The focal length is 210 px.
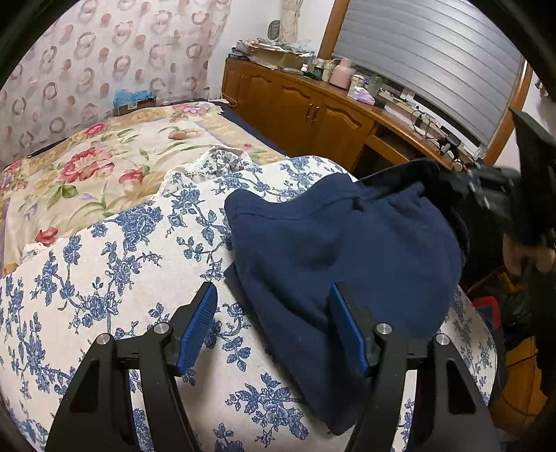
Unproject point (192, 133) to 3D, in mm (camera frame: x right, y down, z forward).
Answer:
(-339, -430, 796)

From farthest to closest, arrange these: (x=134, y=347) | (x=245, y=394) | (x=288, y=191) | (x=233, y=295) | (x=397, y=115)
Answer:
1. (x=397, y=115)
2. (x=288, y=191)
3. (x=233, y=295)
4. (x=245, y=394)
5. (x=134, y=347)

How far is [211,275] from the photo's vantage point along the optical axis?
0.520 feet

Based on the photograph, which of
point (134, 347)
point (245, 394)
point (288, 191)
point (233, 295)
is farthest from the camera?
point (288, 191)

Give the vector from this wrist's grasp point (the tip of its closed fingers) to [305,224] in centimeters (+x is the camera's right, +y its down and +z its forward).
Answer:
(2.3, -4.2, 1.8)

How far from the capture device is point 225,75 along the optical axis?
5.001ft

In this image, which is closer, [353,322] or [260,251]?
[353,322]

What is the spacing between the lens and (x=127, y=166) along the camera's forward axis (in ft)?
1.927

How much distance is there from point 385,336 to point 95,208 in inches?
26.47

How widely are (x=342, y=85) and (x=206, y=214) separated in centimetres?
144.5

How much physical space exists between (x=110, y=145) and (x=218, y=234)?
0.866 meters

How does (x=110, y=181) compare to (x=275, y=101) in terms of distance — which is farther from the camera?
(x=275, y=101)

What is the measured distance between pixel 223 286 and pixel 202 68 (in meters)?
1.917

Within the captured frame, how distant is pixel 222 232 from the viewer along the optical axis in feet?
0.611

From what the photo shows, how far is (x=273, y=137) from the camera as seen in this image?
1463mm

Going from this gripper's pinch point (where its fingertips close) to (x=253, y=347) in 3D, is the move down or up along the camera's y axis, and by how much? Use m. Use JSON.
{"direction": "down", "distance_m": 0.042}

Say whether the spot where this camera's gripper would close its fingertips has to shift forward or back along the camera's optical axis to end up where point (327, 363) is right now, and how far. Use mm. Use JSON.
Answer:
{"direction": "back", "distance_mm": 25}

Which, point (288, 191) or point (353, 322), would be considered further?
point (288, 191)

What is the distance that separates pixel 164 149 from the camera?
68.6 centimetres

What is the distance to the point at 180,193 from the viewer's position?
0.202 meters

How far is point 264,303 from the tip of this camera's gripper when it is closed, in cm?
0.9

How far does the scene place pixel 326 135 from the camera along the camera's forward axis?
3.715ft

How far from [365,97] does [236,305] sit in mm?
1301

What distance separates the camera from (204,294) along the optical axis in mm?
101

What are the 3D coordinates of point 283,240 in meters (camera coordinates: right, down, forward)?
(0.007, 0.004, 0.138)

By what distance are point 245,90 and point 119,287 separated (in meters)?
1.790

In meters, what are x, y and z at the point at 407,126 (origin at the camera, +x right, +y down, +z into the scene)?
(0.796, -0.636, 0.966)
